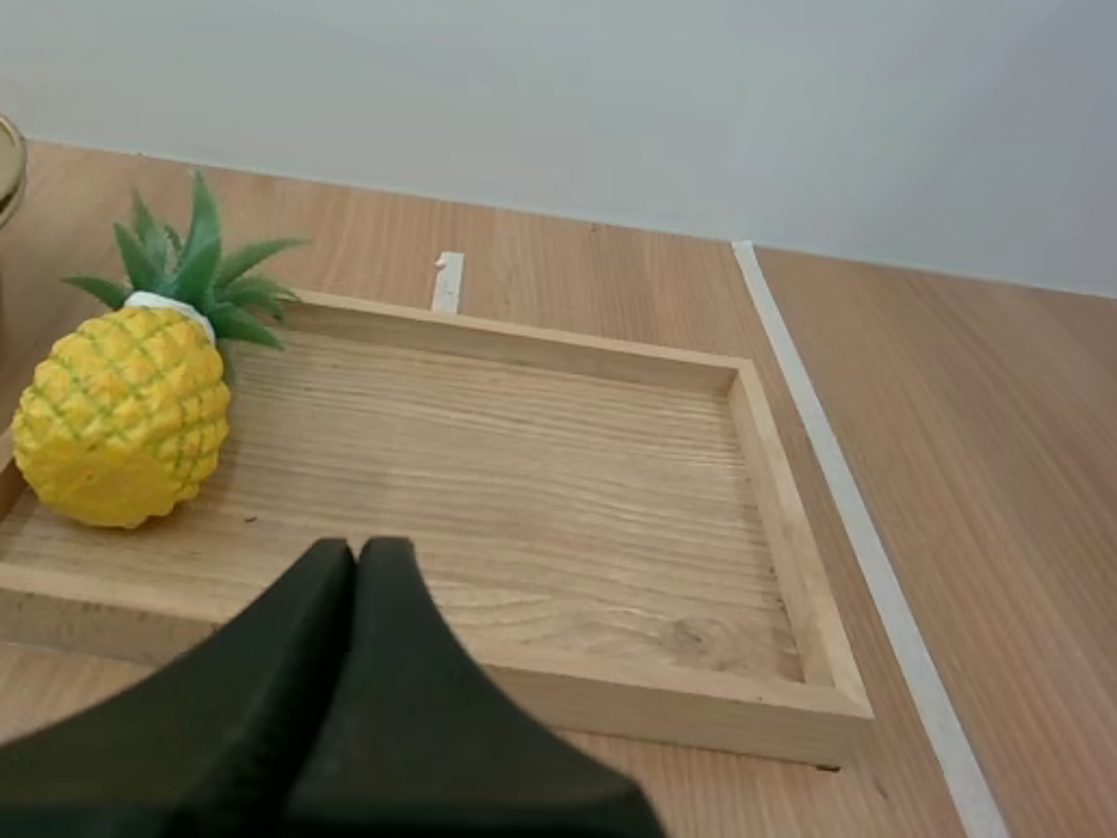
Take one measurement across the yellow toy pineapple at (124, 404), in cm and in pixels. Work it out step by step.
Real size ≈ 11.1 cm
Edges: (65, 515), (220, 224)
Size in pixels = sqrt((220 - 65)^2 + (515 - 224)^2) = 330 px
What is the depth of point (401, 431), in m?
0.309
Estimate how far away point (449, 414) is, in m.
0.320
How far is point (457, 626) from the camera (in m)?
0.246
